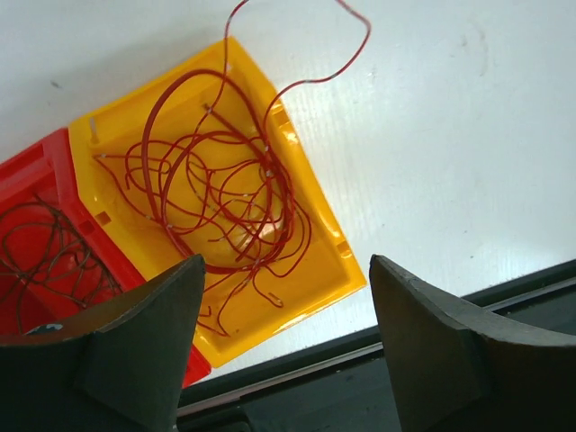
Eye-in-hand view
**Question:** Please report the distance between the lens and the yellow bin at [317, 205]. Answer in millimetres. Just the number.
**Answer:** 214

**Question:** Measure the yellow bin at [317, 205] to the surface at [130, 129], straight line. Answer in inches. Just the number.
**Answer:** 4.9

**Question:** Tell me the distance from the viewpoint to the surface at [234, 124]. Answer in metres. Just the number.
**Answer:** 0.261

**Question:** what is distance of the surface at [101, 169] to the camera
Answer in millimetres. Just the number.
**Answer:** 208

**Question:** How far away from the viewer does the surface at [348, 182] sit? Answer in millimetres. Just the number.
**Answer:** 295

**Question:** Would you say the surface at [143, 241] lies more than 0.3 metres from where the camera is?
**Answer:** no

